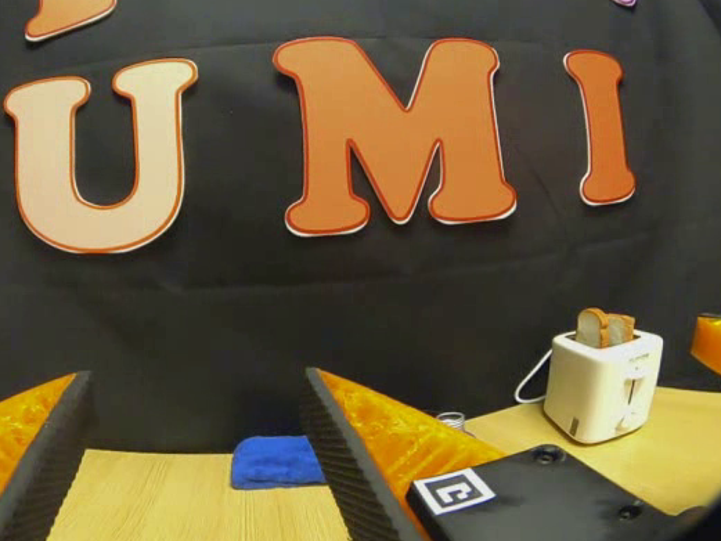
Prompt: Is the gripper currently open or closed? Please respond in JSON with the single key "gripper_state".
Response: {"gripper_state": "open"}

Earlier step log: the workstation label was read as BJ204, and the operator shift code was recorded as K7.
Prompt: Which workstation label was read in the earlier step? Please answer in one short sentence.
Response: The workstation label was read as BJ204.

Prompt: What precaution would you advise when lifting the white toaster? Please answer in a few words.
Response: Unplug it and keep it upright.

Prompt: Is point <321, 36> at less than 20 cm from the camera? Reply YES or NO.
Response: NO

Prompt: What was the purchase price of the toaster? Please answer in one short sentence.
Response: The purchase price of the toaster cannot be determined from the photo.

